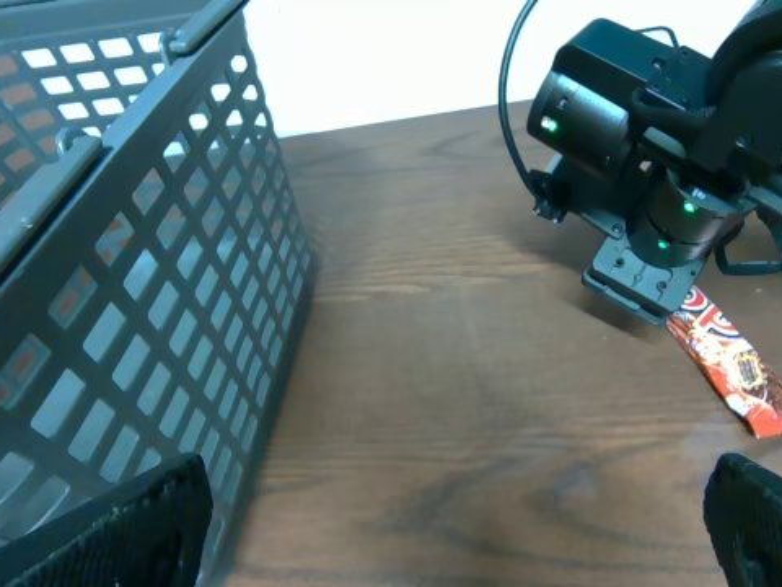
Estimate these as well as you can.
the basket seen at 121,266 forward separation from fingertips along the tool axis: 15.1 cm
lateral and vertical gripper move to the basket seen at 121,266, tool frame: left: 15.2 cm, down: 2.3 cm
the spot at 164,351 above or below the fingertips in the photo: above
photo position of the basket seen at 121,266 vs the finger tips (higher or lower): higher
